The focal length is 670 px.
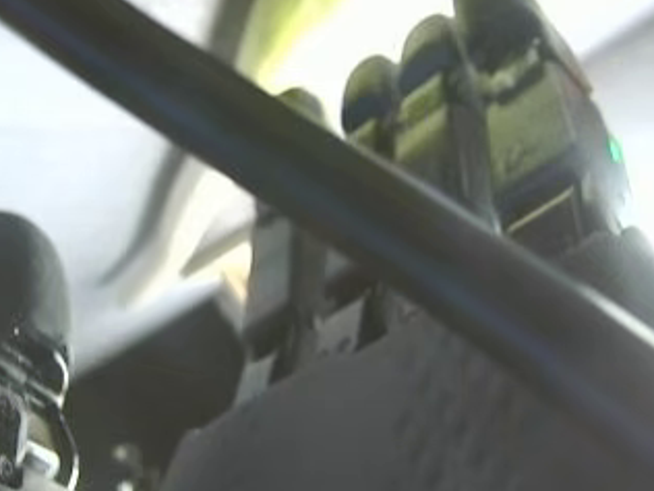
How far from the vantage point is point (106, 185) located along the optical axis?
0.273 m

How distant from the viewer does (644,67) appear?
1.564 ft

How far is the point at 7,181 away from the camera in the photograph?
225 mm

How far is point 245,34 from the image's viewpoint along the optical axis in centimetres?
19.6

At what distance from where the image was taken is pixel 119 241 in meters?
0.361

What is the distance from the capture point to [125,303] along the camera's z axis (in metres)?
0.527
